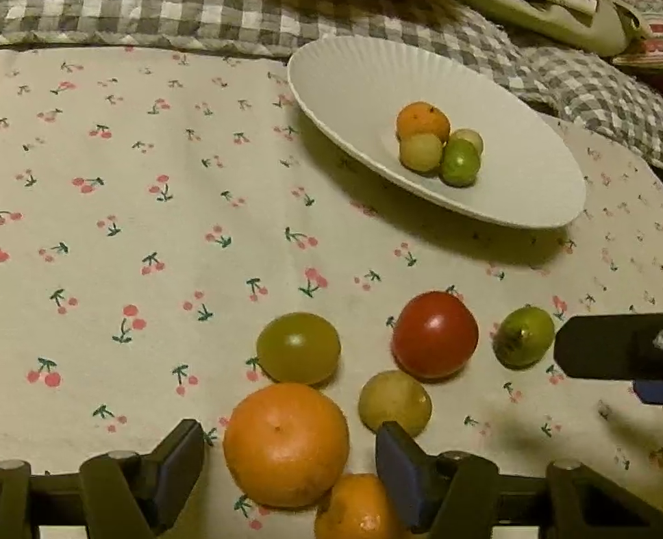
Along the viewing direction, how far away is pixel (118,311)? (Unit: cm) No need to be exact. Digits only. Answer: 20
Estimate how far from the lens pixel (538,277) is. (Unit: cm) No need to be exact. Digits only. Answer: 30
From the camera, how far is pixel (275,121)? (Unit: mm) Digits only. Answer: 321
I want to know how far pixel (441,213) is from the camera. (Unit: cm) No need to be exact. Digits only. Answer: 31
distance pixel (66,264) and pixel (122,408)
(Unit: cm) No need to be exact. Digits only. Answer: 8
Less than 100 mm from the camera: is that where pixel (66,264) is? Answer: nope
